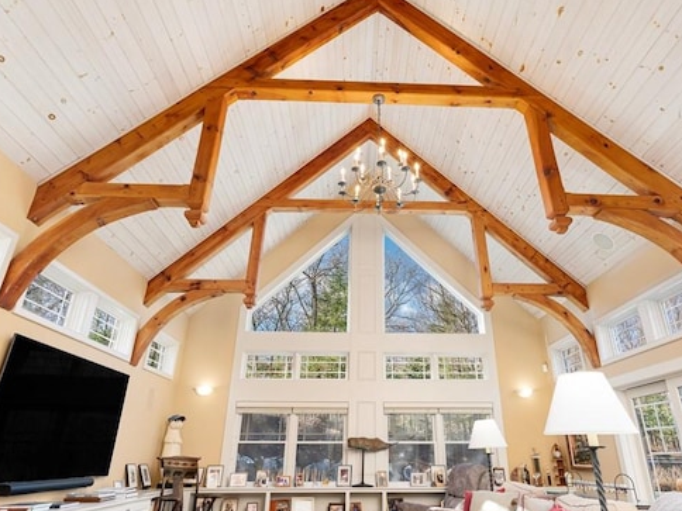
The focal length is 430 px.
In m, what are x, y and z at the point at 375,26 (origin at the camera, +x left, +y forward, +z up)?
(-0.43, 5.17, 2.74)

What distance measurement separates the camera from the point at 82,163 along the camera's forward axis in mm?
3878

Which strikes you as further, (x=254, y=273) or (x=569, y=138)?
(x=254, y=273)

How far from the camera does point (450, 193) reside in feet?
20.7

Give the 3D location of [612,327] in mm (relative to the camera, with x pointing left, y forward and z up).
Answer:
(-3571, 5309, -946)

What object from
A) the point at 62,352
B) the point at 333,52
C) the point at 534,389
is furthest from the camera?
the point at 534,389

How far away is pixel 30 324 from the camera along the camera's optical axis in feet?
12.8

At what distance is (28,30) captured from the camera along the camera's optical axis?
3072 mm

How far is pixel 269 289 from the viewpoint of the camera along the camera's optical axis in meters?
7.28

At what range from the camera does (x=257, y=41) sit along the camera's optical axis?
4.36m

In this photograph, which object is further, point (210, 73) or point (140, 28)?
point (210, 73)

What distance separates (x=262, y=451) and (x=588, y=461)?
4636 millimetres

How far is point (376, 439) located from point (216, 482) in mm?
2321

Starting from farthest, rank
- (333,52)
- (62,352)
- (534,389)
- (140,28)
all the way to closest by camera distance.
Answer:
(534,389)
(333,52)
(62,352)
(140,28)

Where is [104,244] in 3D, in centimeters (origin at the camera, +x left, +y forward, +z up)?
(255, 490, 11)

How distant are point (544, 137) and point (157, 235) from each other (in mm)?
4458

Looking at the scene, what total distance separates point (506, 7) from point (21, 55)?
3870 millimetres

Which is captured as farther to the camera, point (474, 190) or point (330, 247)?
point (330, 247)

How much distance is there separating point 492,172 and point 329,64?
251 cm

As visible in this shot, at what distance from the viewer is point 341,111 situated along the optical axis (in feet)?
19.9

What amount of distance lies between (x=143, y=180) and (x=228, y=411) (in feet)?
12.0

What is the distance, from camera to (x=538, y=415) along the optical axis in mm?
6446

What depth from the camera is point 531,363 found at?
679 cm
